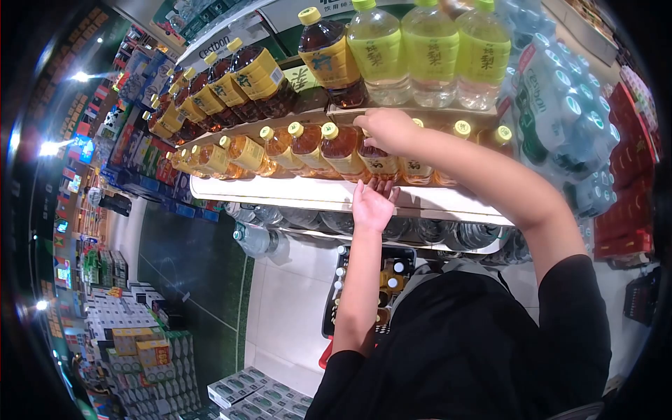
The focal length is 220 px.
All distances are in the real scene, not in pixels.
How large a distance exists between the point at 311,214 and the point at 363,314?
2.002ft

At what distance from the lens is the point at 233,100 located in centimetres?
40.1

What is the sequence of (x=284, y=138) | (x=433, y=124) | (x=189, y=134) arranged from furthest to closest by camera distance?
(x=189, y=134) → (x=284, y=138) → (x=433, y=124)

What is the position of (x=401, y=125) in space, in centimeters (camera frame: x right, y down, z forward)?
(8.9, -12.8, 29.0)

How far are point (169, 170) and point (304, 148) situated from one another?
1909mm

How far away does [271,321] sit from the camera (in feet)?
5.42

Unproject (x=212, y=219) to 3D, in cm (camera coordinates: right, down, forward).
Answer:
(-131.4, 6.9, 192.8)

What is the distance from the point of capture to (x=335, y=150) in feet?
1.41

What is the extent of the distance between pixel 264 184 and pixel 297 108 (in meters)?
0.34

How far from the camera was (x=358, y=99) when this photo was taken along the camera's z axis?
380 millimetres

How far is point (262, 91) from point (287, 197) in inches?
14.01

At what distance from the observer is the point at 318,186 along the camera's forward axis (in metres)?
0.63

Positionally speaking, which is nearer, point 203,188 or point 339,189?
point 339,189

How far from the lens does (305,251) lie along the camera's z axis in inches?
66.17

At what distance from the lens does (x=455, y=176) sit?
260 mm

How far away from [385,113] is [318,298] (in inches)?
60.04

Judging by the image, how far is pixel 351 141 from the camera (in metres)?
0.43

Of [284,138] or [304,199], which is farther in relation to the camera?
[304,199]

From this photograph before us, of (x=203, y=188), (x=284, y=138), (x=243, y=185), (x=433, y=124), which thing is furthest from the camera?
(x=203, y=188)

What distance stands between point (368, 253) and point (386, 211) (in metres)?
0.10

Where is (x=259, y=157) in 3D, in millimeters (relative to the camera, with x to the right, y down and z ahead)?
(-249, -169, 613)

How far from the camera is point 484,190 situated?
23.2cm

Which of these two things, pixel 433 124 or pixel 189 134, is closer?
pixel 433 124
